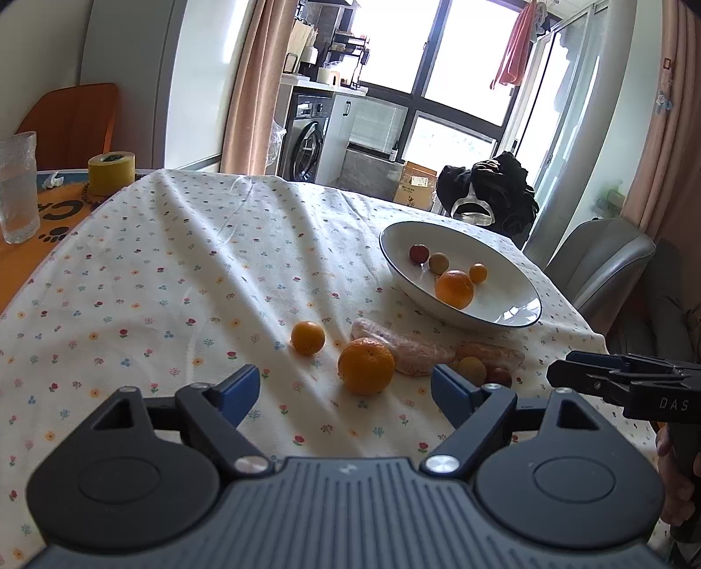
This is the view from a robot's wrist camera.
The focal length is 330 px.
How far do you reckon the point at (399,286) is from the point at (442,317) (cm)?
Roughly 6.4 centimeters.
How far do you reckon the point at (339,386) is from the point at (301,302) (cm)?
Roughly 9.6 centimeters.
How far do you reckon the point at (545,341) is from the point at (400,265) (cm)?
Roughly 20.6 centimeters.
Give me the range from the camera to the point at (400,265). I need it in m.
Close to 0.374 meters.
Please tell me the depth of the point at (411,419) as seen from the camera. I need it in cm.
Somewhere near 21.9 centimeters.
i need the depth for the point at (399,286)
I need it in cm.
Maybe 34.8 centimeters.
